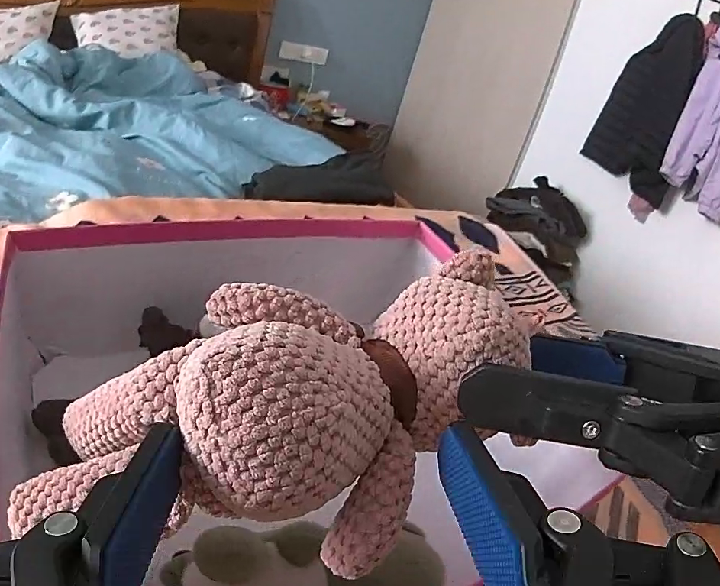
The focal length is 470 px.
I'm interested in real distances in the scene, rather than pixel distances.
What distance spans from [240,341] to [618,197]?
172.9 centimetres

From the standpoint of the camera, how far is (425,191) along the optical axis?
2.333 metres

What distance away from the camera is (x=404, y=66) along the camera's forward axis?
2276 millimetres

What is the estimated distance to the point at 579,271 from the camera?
1.661 metres

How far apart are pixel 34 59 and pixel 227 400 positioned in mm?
1425

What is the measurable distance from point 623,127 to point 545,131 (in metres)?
0.401

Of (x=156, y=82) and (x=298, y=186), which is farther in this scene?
(x=156, y=82)

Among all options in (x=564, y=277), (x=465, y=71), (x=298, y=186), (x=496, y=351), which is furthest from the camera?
(x=465, y=71)

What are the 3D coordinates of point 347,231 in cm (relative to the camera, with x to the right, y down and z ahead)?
(-0.8, -4.3, 32.8)

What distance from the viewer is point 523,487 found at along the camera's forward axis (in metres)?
0.088

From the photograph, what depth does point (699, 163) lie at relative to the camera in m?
1.108

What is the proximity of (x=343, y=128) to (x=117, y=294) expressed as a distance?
1892 millimetres

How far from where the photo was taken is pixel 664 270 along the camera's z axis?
136.3 centimetres

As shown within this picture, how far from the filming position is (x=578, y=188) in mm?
1633

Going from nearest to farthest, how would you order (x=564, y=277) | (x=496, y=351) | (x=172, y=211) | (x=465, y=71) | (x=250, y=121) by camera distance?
(x=496, y=351) < (x=172, y=211) < (x=250, y=121) < (x=564, y=277) < (x=465, y=71)

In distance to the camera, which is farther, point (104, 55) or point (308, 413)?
point (104, 55)

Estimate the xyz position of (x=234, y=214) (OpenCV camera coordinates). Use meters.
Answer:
(-0.130, -0.082, 0.472)

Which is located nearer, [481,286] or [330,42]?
[481,286]

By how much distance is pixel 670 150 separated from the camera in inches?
45.79

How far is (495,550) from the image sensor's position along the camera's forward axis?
7.8 cm

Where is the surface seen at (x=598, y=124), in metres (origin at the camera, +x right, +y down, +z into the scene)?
(0.885, -0.616, 1.487)

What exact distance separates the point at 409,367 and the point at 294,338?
0.042m

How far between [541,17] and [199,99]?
1.409 metres
